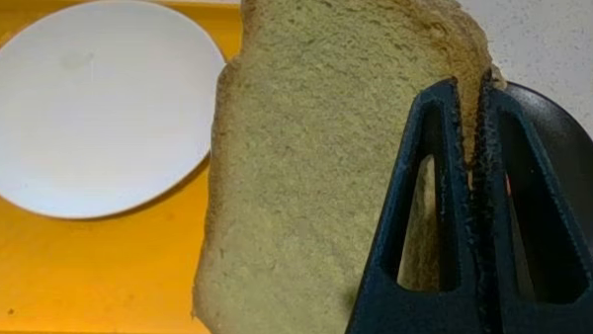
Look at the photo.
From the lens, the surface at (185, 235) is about 510 mm away.
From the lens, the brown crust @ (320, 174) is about 155 mm away.
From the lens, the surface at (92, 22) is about 577 mm away.
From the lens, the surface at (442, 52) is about 124 mm away.
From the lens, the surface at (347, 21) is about 140 mm away.
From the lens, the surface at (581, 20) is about 571 mm away.
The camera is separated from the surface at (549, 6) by 579 mm.
